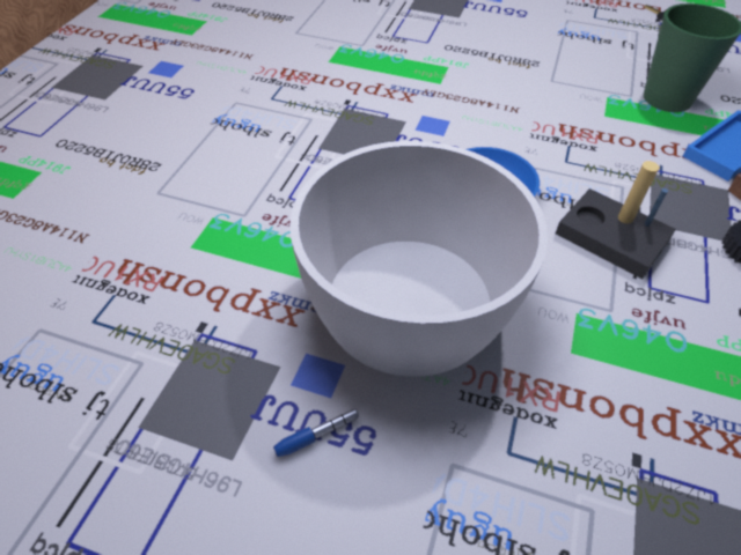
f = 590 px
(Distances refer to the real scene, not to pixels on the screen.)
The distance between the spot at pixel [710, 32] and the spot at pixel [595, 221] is 254 millimetres.
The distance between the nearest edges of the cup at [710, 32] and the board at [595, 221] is 168 millimetres.
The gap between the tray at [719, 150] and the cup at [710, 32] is 35 millimetres.
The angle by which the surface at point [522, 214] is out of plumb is 4 degrees.
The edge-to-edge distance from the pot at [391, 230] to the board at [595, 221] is 69 millimetres.
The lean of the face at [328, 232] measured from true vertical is 13 degrees.
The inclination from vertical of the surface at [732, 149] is 90 degrees.
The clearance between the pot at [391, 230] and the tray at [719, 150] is 235 millimetres.
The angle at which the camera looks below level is 50 degrees.
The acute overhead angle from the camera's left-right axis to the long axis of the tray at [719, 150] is 40 degrees.
